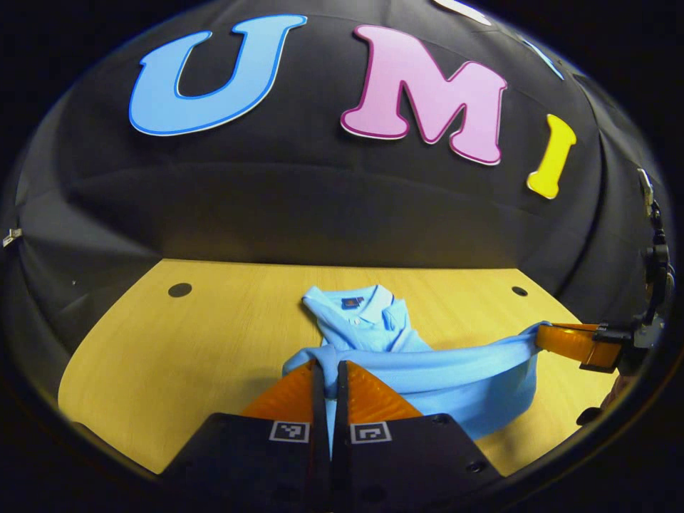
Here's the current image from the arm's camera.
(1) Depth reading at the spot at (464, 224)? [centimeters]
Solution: approximately 45.9 centimeters
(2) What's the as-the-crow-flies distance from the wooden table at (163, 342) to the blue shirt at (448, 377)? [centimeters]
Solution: approximately 38.9 centimeters
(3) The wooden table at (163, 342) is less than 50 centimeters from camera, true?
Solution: yes
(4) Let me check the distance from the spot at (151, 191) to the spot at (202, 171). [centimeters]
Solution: approximately 12.2 centimeters
